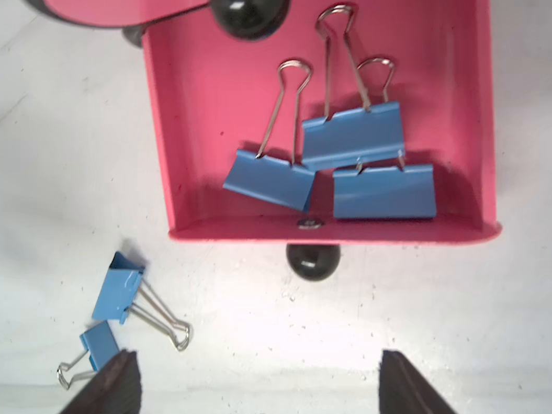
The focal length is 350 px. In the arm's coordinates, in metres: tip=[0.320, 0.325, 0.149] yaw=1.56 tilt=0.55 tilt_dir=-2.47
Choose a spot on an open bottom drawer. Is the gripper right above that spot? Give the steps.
Open bottom drawer: at (192, 118)
Where the gripper would land: (329, 265)
Gap right in the image ≈ -0.090 m
Gap up in the image ≈ 0.075 m
Image right, in the arm's axes = (cos(yaw), sin(yaw)) = (cos(1.56), sin(1.56)) = (0.011, 1.000)
Image up, in the arm's axes = (-sin(yaw), cos(yaw)) = (-1.000, 0.011)
Move = gap right * image right + gap up * image up = -0.090 * (0.011, 1.000) + 0.075 * (-1.000, 0.011) = (-0.076, -0.089) m
Target = tip + move = (0.320, 0.325) + (-0.076, -0.089) = (0.244, 0.236) m
Length of the move = sqrt((-0.076)^2 + (-0.089)^2) = 0.117 m
Lined up (within 0.02 m)? 0.117 >= 0.02, so no
